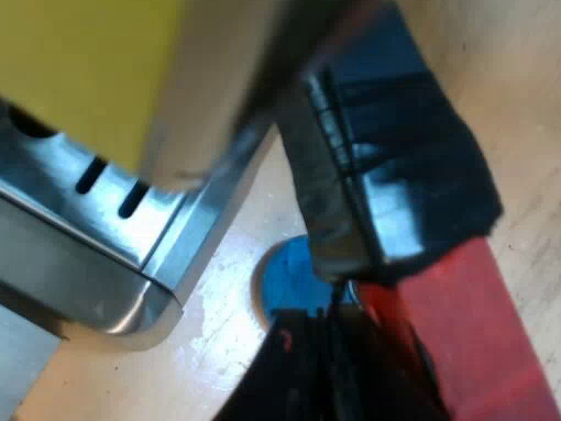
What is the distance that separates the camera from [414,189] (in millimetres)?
112

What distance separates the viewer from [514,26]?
0.367 m

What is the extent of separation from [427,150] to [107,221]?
141 mm

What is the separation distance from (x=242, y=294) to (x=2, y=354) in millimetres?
107

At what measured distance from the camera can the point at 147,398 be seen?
276 millimetres

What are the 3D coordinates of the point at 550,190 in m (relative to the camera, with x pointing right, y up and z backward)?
(0.145, 0.011, -0.355)

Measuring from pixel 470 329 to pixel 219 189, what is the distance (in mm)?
151

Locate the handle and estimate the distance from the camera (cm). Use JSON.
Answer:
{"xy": [402, 173], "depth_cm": 11.2}

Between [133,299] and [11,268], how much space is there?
0.130 ft

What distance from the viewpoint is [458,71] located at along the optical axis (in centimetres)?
35.1

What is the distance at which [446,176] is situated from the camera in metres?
0.114

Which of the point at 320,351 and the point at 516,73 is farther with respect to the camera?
the point at 516,73

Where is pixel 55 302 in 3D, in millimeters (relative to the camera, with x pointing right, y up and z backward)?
(-74, -30, -222)

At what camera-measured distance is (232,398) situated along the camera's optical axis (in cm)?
8.7

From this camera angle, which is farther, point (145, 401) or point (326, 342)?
point (145, 401)

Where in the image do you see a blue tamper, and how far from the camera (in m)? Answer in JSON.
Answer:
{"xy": [281, 281], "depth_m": 0.285}

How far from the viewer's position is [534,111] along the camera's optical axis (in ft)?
1.185

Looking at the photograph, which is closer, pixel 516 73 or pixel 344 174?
pixel 344 174

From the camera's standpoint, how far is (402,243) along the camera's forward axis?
0.355ft
